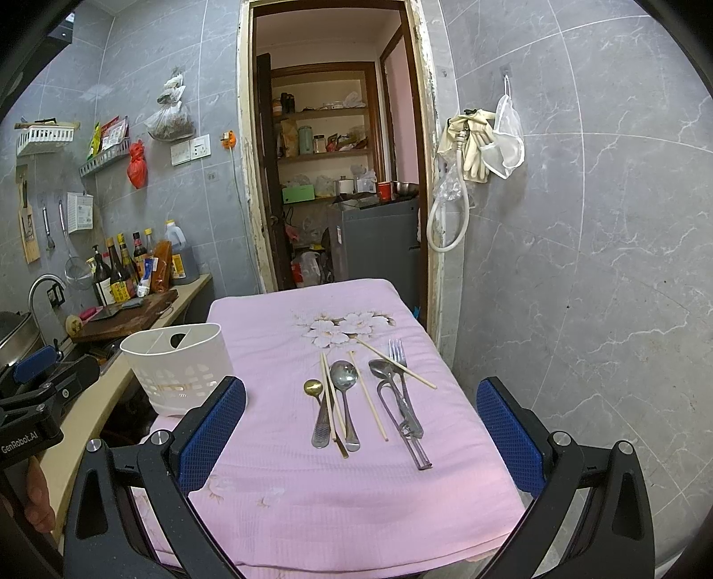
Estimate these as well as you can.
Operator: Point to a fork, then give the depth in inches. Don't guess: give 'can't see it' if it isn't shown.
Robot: (401, 378), 15.6 inches
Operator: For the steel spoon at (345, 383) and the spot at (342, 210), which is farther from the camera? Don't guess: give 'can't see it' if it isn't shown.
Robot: The spot at (342, 210).
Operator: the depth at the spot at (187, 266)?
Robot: Around 34.3 inches.
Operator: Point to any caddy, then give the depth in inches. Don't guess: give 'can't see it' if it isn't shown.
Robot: (178, 367), 11.7 inches
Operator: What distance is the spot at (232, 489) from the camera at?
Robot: Around 9.0 inches.
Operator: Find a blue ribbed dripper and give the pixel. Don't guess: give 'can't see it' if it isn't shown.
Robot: can't see it
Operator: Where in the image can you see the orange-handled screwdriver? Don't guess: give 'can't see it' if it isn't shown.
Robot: can't see it
